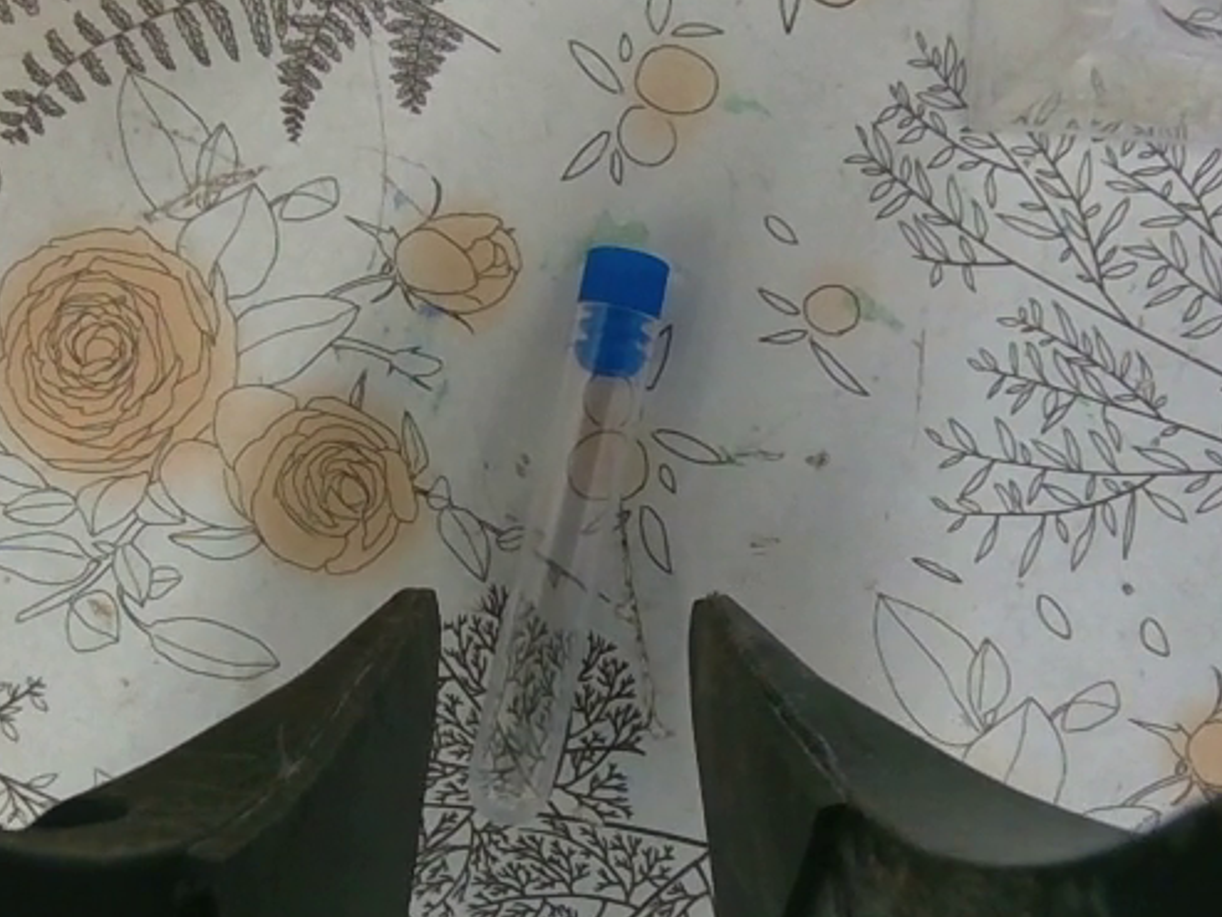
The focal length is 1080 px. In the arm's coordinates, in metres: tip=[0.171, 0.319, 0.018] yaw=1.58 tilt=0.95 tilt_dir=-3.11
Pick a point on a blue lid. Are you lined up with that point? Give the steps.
Blue lid: at (625, 276)
Spot straight below the gripper: (566, 615)
Error right in the picture ≈ 0.009 m
Error up in the picture ≈ 0.050 m
Picture right, in the arm's axes = (cos(yaw), sin(yaw)) = (cos(1.58), sin(1.58)) = (-0.009, 1.000)
Picture up, in the arm's axes = (-sin(yaw), cos(yaw)) = (-1.000, -0.009)
Move = error right × picture right + error up × picture up = 0.009 × (-0.009, 1.000) + 0.050 × (-1.000, -0.009) = (-0.050, 0.009) m
Goal = tip + move = (0.171, 0.319) + (-0.050, 0.009) = (0.121, 0.328) m
Length of the move = √((-0.050)² + 0.009²) = 0.051 m
Lined up (within 0.02 m)? 0.051 ≥ 0.02, so no
